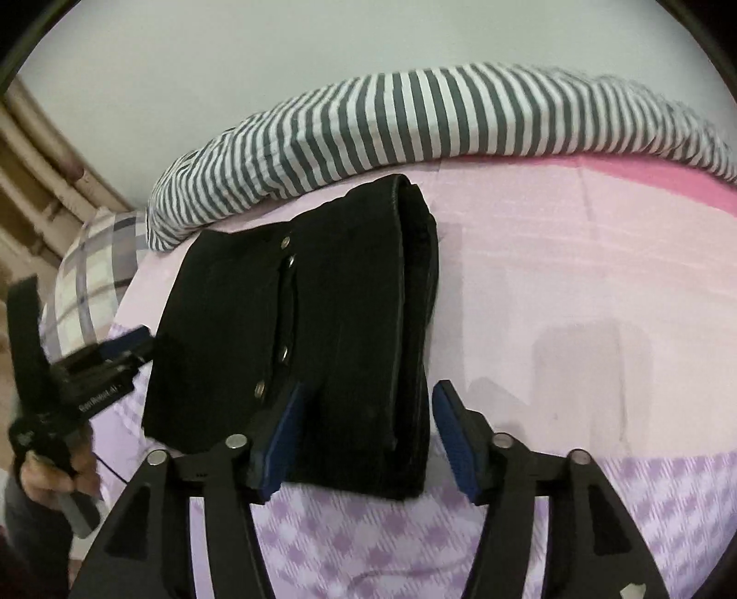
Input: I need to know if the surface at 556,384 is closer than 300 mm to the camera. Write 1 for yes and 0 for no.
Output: 1
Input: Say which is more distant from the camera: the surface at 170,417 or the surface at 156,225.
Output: The surface at 156,225.
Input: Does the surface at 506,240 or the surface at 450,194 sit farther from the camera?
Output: The surface at 450,194.
